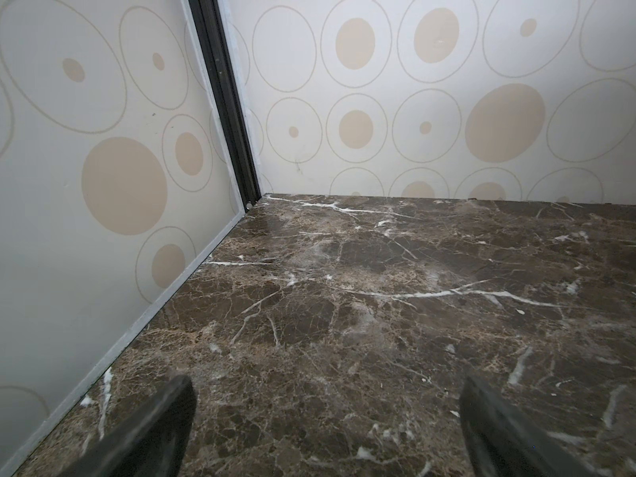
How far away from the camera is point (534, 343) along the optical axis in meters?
0.22

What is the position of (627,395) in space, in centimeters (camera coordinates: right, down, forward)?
(21.7, 10.3, 17.9)

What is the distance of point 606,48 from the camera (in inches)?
12.79

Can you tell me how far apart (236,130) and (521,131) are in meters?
0.46

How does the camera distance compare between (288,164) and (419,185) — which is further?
(288,164)

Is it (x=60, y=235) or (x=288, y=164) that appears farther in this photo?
(x=288, y=164)

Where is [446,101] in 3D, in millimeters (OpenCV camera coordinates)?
(196, -194, 398)

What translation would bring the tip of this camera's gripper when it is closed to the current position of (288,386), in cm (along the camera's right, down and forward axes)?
(-2.5, 5.9, 11.8)

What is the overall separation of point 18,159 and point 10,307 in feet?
0.38

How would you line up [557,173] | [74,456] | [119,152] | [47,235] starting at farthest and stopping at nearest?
[557,173], [119,152], [47,235], [74,456]

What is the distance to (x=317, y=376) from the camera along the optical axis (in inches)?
8.49

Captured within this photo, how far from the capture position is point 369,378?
210 mm

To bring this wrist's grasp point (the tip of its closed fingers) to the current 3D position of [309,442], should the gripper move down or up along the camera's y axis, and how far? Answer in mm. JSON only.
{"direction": "down", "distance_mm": 77}

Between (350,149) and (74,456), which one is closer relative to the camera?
(74,456)

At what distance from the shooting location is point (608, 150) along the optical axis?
37.5 cm

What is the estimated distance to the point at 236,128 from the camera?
1.541ft

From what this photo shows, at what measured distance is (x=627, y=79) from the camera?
33.4 centimetres

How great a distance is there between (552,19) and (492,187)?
210mm

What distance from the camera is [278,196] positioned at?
0.49m

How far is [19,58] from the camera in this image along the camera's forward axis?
227 millimetres

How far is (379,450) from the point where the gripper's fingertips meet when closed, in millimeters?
116

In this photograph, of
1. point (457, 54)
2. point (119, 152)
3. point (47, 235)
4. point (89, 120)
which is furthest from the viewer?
point (457, 54)

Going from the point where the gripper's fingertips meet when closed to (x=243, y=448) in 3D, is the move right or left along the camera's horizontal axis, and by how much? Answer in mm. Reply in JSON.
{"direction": "left", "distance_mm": 53}

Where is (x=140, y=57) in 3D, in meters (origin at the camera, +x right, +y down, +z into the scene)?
(-0.212, -0.203, 0.328)

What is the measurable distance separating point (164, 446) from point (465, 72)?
47.9 centimetres

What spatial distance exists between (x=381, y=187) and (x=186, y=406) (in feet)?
1.48

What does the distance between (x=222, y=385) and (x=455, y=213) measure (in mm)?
358
